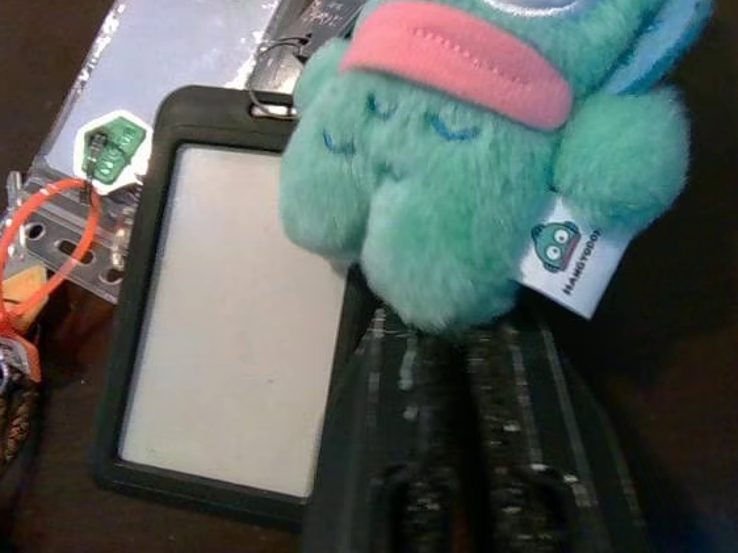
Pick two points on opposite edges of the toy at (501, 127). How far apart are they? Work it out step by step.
Physical size ≈ 6.2 cm
Opposite edges: (296, 127), (690, 127)
Apparent size = 690 − 296 = 394 px
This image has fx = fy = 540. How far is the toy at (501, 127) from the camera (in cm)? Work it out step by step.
Depth = focal length × physical size ÷ apparent size = 540 × 6.2 ÷ 394 = 8.5 cm
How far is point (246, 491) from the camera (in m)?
0.103
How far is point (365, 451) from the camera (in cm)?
6.5
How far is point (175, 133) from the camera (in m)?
0.115
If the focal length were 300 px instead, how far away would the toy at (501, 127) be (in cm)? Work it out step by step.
Depth = focal length × physical size ÷ apparent size = 300 × 6.2 ÷ 394 = 4.7 cm
